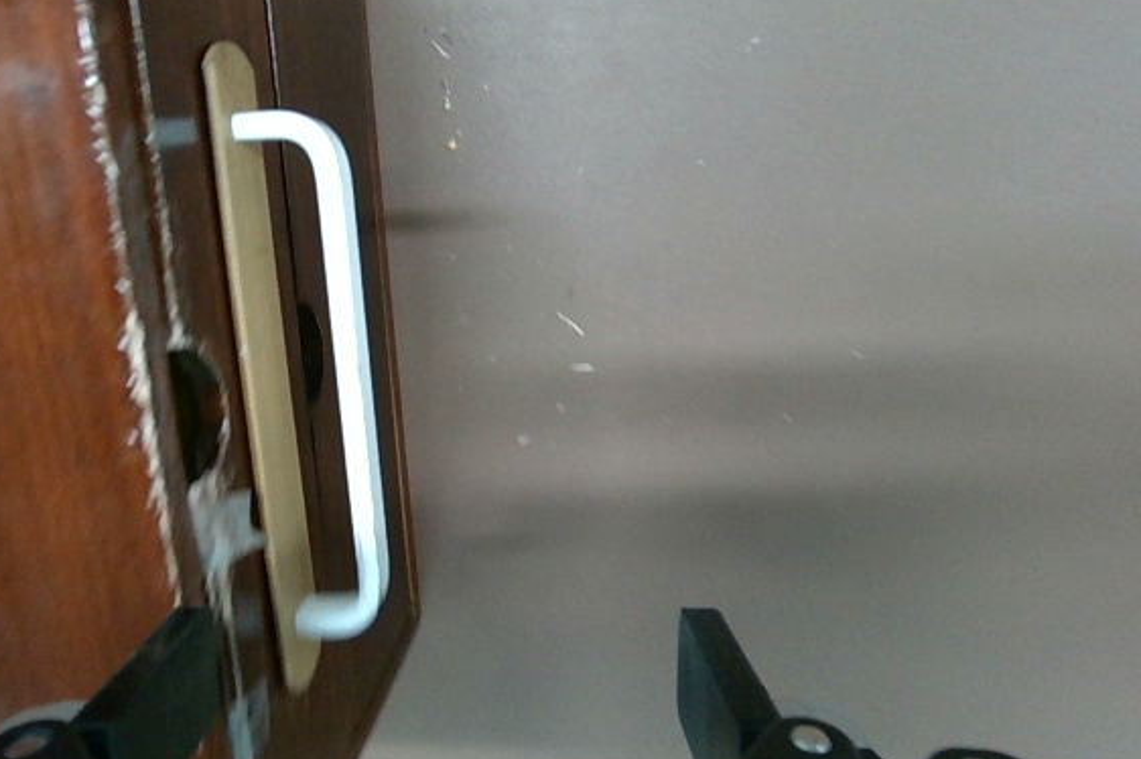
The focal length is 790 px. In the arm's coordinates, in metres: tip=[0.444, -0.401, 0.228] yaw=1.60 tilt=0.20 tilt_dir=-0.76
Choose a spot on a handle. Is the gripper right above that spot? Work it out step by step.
Handle: at (346, 370)
Spot straight below the gripper: (544, 356)
Gap right in the picture ~ -0.044 m
Gap up in the picture ~ 0.036 m
Picture right, in the arm's axes = (cos(yaw), sin(yaw)) = (cos(1.60), sin(1.60)) = (-0.029, 1.000)
Picture up, in the arm's axes = (-sin(yaw), cos(yaw)) = (-1.000, -0.029)
Move = gap right * picture right + gap up * picture up = -0.044 * (-0.029, 1.000) + 0.036 * (-1.000, -0.029) = (-0.035, -0.045) m
Goal = tip + move = (0.444, -0.401) + (-0.035, -0.045) = (0.409, -0.446) m
Distance to move = sqrt((-0.035)**2 + (-0.045)**2) = 0.057 m
Lined up (within 0.02 m)? 0.057 >= 0.02, so no
